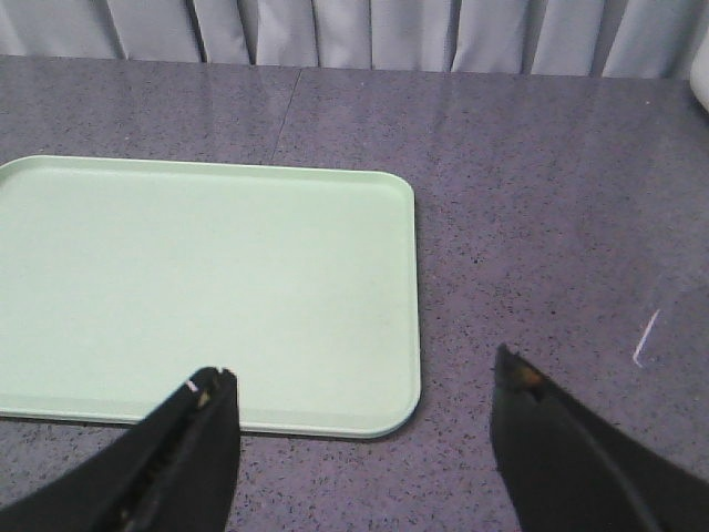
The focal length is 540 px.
1. How do the spot at pixel <162, 183> and the spot at pixel <692, 329> compare, which is closer to the camera? Reply in plain English.
Closer: the spot at pixel <692, 329>
2. Quick one: depth of the spot at pixel <201, 392> in m? Reply in plain English.
The depth is 0.098 m.
3. Checking: how far is the spot at pixel <614, 169> from my camera right now in m? Reply in plain English.
Its depth is about 0.530 m.
4. Where along the depth axis is the spot at pixel <205, 243>, counting from the camera in m? Reply in plain English.
Depth: 0.440 m.
